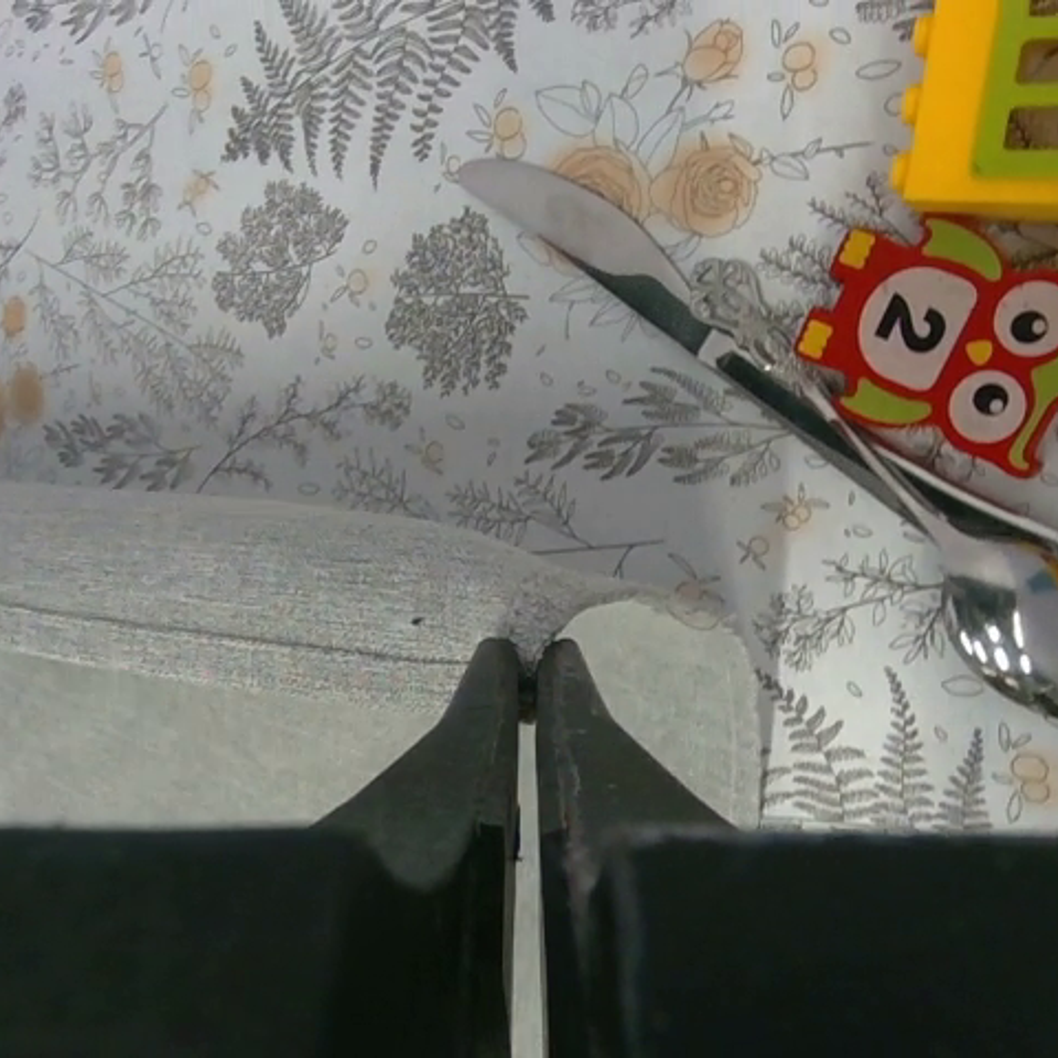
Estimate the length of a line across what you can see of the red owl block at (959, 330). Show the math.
Physical span ≈ 4.6 cm
Edge pixels: (921, 424), (995, 247)
Span in pixels = √((995 - 921)² + (424 - 247)²) = 192 px
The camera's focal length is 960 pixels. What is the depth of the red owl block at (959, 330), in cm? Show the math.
Distance from the camera = focal length · physical span / span in pixels = 960 · 4.6 / 192 = 23.0 cm
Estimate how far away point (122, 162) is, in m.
0.42
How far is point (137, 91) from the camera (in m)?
0.41
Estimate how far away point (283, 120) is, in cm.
36.6
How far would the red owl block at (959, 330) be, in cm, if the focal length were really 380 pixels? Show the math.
Distance from the camera = focal length · physical span / span in pixels = 380 · 4.6 / 192 = 9.1 cm
